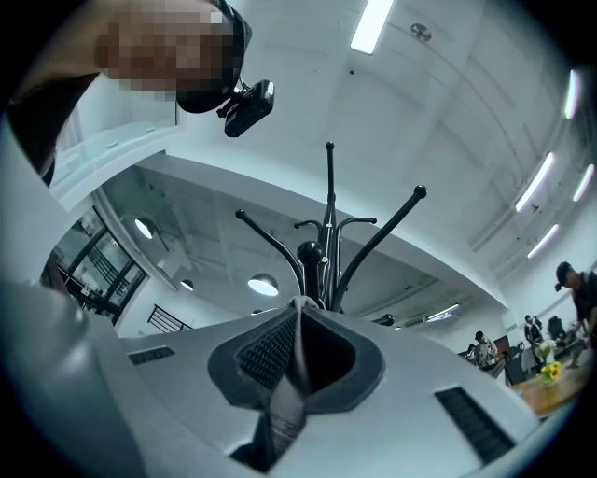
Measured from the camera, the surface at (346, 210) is 977 mm away.
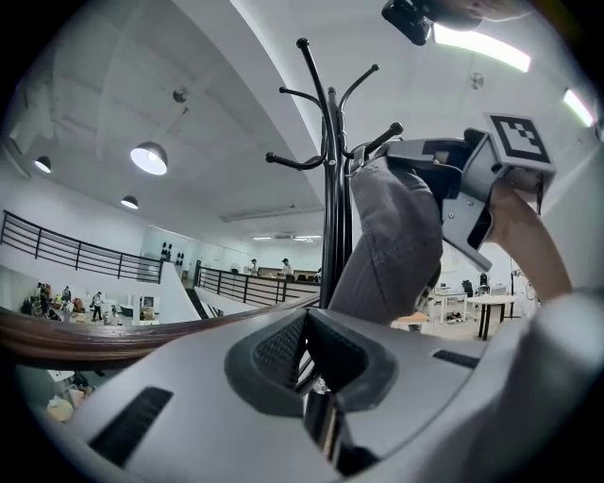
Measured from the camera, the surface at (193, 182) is 3595 mm away.
